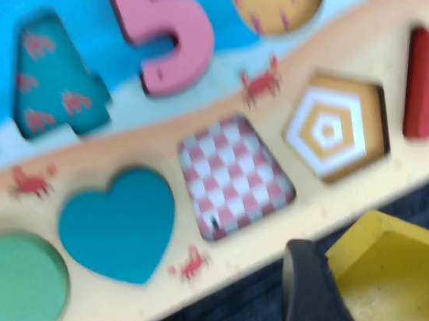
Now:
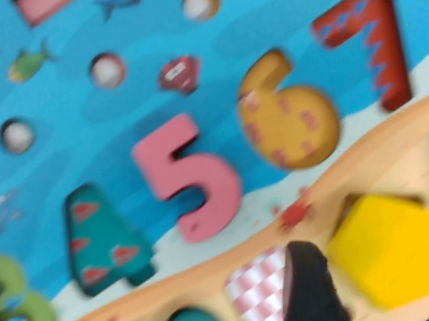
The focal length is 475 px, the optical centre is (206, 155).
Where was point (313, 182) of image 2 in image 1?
[285, 53]
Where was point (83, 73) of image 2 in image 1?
out of view
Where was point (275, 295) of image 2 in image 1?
[229, 165]
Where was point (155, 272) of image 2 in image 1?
[105, 125]
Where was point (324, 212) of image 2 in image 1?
[291, 86]
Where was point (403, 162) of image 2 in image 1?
[374, 48]
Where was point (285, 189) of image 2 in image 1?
[256, 57]
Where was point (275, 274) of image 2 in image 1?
[233, 144]
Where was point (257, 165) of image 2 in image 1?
[232, 28]
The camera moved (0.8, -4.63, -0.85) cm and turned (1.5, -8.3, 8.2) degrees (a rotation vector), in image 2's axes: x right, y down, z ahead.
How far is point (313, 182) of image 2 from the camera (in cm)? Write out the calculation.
Same point in image 1: (285, 53)
Lens distortion: small
Without the rotation = (285, 53) rotated by (-1.5, 8.3, -8.2) degrees = (342, 47)
Disparity in y = 47 - 182 = -135 px
Pixels from centre = 47 - 155 = -108 px
Depth = (focal length * move down - pixels from centre * move ahead) / disparity = (475 * (-4.63) - (-108) * (-0.85)) / (-135) = (-2199.25 - 91.8) / (-135) = -2291.05 / (-135) = 17.0 cm
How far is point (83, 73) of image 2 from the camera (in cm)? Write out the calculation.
Same point in image 1: out of view, so can't triangulate
Depth: about 17.8 cm
